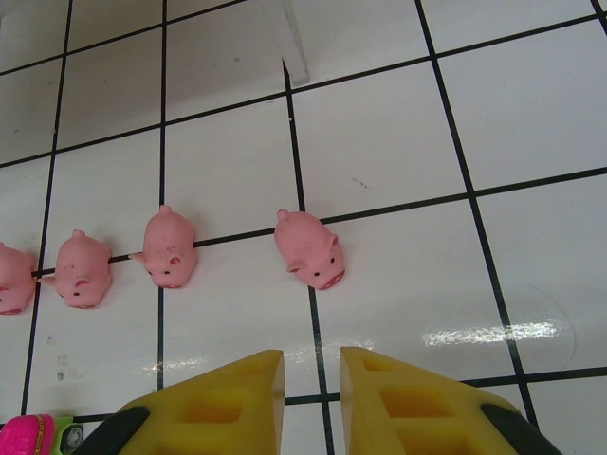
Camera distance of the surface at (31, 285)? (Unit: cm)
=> Roughly 26.3 cm.
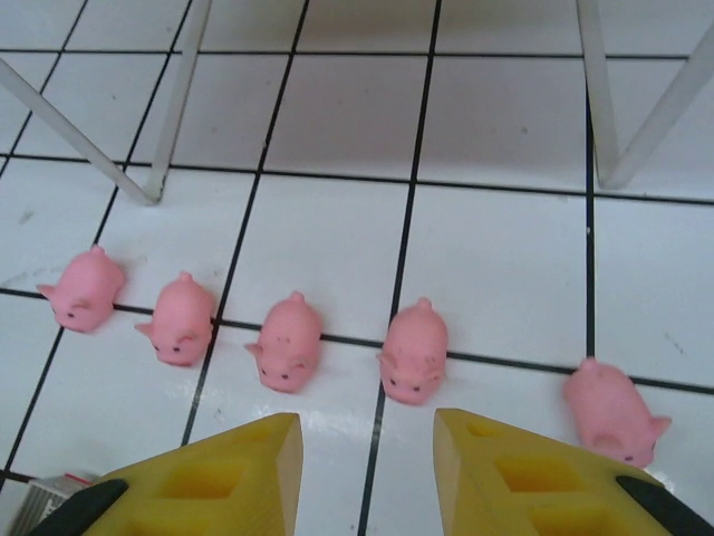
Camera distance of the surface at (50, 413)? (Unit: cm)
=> Roughly 25.0 cm.
